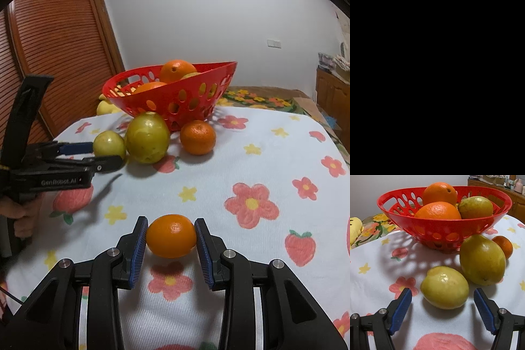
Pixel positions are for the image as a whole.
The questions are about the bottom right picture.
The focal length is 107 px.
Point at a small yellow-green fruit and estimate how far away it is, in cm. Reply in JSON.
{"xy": [444, 287], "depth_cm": 9.9}
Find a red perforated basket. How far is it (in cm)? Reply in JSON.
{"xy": [444, 229], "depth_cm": 11.4}
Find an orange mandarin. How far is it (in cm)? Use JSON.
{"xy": [504, 246], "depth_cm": 15.2}
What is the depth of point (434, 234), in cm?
12.8
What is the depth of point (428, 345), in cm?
9.3
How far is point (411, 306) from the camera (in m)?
0.13
